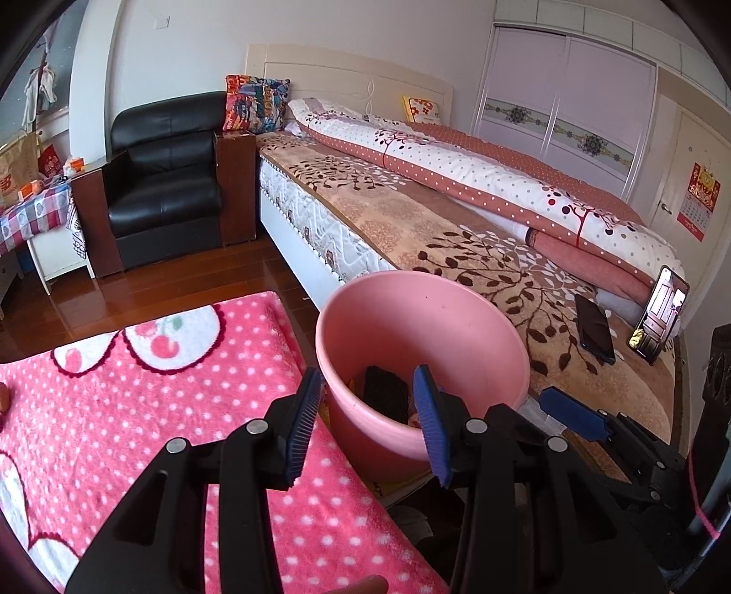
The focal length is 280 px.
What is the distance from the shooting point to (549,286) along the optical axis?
0.406 metres

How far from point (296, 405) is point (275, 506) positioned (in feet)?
0.433

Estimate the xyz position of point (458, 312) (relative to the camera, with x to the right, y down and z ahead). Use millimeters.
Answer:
(120, 15, 355)

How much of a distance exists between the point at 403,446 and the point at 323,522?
93 millimetres

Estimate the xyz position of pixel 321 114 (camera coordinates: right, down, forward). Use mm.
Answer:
(-223, -920, 1150)

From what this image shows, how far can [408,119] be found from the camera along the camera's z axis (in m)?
1.817

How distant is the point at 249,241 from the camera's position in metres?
1.296

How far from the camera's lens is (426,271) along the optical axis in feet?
1.412

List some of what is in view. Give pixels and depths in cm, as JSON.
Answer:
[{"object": "bed", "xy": [434, 238], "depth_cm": 48.7}, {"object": "pink bucket", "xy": [425, 329], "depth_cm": 38.4}]

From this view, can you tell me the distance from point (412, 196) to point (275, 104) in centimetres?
125.6

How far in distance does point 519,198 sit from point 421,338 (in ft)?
1.187

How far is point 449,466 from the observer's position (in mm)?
65

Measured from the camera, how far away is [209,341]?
0.815 feet

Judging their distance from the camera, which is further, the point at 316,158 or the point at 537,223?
the point at 316,158

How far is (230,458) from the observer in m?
0.061

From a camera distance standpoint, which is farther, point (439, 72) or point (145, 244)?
point (439, 72)

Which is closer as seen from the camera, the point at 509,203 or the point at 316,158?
the point at 509,203

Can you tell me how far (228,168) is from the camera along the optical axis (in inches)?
39.62
